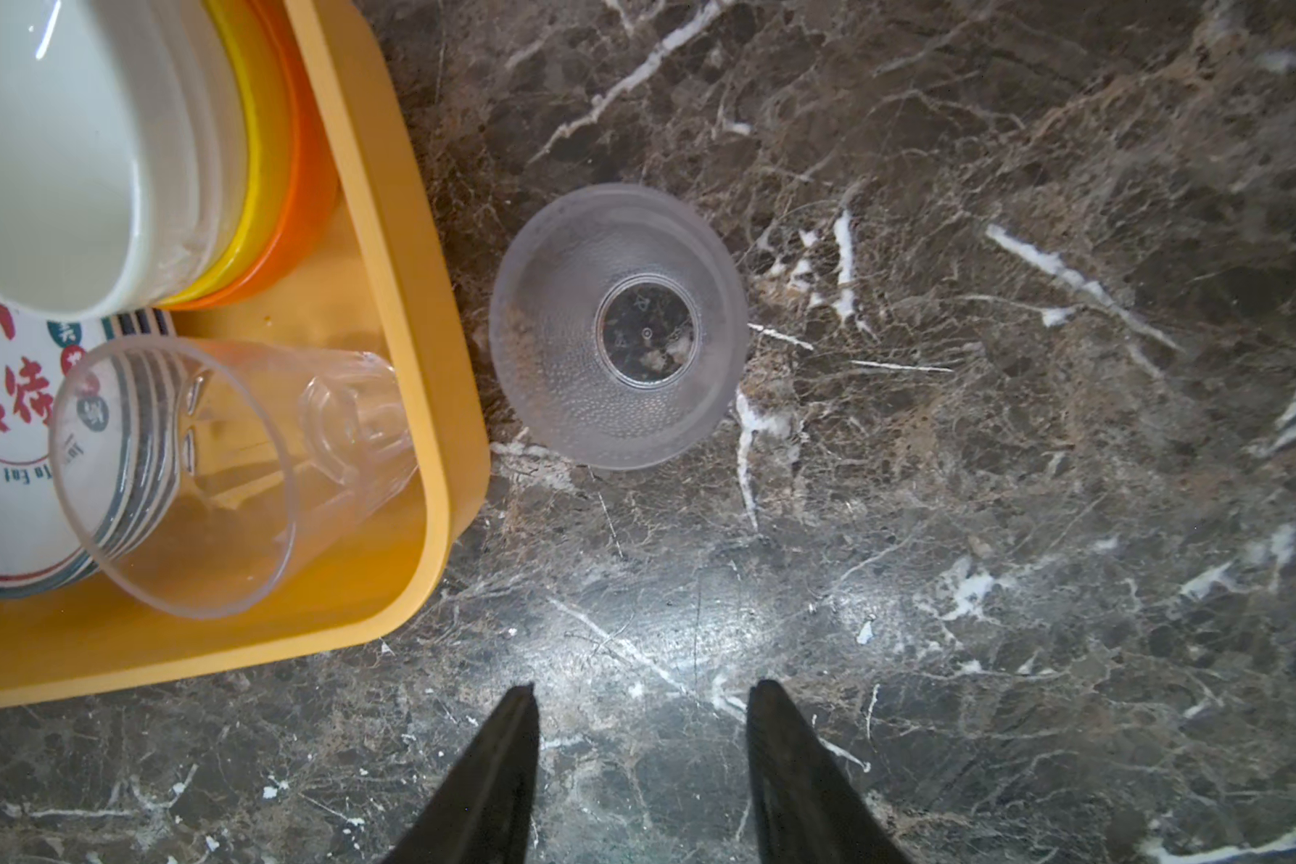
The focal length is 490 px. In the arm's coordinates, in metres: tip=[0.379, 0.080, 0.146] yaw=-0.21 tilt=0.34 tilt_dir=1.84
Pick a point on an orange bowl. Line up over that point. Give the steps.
Orange bowl: at (313, 186)
Spot straight below the gripper: (685, 496)
Gap right in the picture ≈ -0.127 m
Gap up in the picture ≈ 0.115 m
Picture right, in the arm's axes = (cos(yaw), sin(yaw)) = (cos(-0.21), sin(-0.21)) = (0.978, -0.208)
Picture up, in the arm's axes = (-sin(yaw), cos(yaw)) = (0.208, 0.978)
Move = gap right × picture right + gap up × picture up = -0.127 × (0.978, -0.208) + 0.115 × (0.208, 0.978) = (-0.100, 0.139) m
Target = tip + move = (0.379, 0.080) + (-0.100, 0.139) = (0.279, 0.219) m
Distance to move = √((-0.100)² + 0.139²) = 0.171 m
Lined up before the move (within 0.02 m)? 0.171 ≥ 0.02, so no
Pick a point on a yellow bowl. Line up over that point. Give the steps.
Yellow bowl: at (250, 49)
Spot straight below the gripper: (685, 496)
Gap right in the picture ≈ -0.121 m
Gap up in the picture ≈ 0.143 m
Picture right, in the arm's axes = (cos(yaw), sin(yaw)) = (cos(-0.21), sin(-0.21)) = (0.978, -0.208)
Picture up, in the arm's axes = (-sin(yaw), cos(yaw)) = (0.208, 0.978)
Move = gap right × picture right + gap up × picture up = -0.121 × (0.978, -0.208) + 0.143 × (0.208, 0.978) = (-0.089, 0.165) m
Target = tip + move = (0.379, 0.080) + (-0.089, 0.165) = (0.290, 0.245) m
Distance to move = √((-0.089)² + 0.165²) = 0.187 m
Lined up before the move (within 0.02 m)? 0.187 ≥ 0.02, so no
